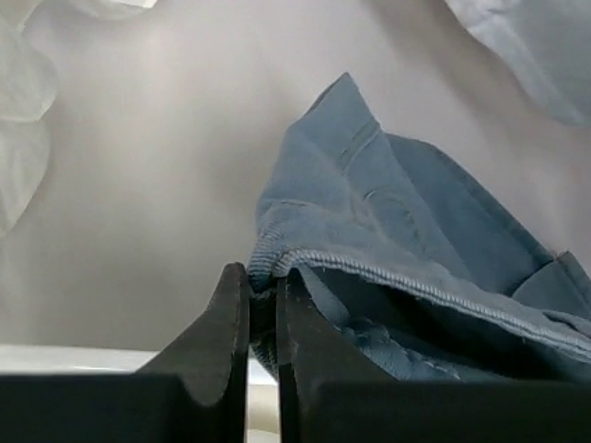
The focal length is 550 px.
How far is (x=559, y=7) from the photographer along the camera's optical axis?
0.30m

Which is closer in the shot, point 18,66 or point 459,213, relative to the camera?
point 18,66

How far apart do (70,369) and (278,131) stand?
268 mm

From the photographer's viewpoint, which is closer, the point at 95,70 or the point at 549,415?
the point at 549,415

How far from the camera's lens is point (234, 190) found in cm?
45.2

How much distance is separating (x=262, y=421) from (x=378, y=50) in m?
0.33

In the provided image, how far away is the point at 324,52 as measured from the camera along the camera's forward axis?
1.571ft

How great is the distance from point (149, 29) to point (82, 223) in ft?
0.58

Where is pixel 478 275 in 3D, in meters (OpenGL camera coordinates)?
(0.153, -0.045, -0.461)

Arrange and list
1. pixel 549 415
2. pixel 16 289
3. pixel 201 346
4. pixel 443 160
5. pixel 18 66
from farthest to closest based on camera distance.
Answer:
pixel 443 160 > pixel 16 289 > pixel 18 66 > pixel 201 346 > pixel 549 415

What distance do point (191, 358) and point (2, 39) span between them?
0.24 meters

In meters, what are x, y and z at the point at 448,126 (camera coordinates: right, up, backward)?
(0.135, 0.085, -0.484)

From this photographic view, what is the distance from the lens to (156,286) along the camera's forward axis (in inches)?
17.06

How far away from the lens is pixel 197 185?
0.45 m

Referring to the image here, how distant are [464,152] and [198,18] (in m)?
0.26

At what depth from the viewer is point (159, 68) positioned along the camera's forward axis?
18.02 inches

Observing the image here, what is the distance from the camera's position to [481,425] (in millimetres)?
33

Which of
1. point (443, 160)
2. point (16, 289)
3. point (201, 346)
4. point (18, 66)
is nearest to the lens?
point (201, 346)

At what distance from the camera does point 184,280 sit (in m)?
0.44

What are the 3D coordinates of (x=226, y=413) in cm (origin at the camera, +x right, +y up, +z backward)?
(-1.0, -2.7, -7.8)

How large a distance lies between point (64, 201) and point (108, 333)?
0.368ft

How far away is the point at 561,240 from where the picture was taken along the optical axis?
0.48 meters

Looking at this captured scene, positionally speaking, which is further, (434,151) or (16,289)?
(434,151)
